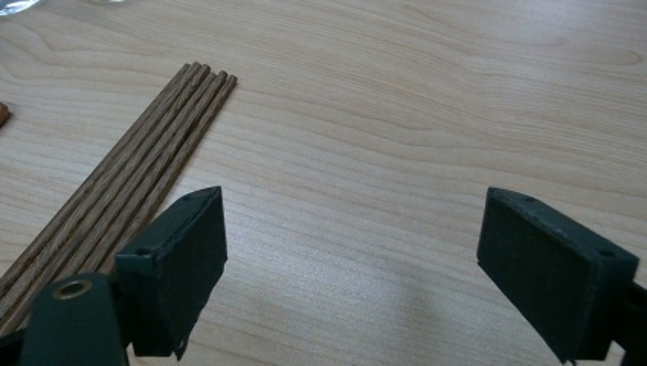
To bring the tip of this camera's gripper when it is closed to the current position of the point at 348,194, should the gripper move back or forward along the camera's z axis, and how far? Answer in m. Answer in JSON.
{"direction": "forward", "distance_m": 0.035}

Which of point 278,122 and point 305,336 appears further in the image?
point 278,122

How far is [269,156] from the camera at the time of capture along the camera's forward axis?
157 millimetres

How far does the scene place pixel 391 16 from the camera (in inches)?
8.21

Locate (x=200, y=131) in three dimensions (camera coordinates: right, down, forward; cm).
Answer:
(-5.9, -2.5, 16.1)

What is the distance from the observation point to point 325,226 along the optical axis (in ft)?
0.461

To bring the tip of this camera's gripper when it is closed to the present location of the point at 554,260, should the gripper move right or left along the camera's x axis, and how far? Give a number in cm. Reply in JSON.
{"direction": "right", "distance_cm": 4.0}

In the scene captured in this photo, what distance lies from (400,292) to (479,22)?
0.177m

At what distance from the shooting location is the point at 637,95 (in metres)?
0.177

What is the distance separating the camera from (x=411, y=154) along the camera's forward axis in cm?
15.8

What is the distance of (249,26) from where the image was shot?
0.668ft

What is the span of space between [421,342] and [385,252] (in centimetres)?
3.5

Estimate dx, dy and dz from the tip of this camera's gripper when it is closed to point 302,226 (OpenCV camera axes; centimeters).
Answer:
(-1.7, 1.2, 2.8)

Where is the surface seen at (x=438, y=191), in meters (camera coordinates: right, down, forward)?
(0.052, 0.004, 0.149)

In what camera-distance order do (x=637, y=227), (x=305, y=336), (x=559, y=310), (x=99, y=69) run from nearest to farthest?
(x=559, y=310) → (x=305, y=336) → (x=637, y=227) → (x=99, y=69)

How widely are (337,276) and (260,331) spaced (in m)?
0.035

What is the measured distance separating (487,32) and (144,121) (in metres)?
0.203

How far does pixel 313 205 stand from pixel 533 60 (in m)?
0.156

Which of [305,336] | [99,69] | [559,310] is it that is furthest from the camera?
[99,69]

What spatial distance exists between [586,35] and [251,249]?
23.3cm

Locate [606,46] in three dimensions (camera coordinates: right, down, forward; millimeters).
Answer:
(169, -81, 196)

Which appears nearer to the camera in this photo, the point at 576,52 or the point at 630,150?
the point at 630,150

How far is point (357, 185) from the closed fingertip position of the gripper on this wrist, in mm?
39

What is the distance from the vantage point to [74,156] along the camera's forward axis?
157 mm

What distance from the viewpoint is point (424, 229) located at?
5.51 inches

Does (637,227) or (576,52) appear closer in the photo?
(637,227)

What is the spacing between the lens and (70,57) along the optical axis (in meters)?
0.190
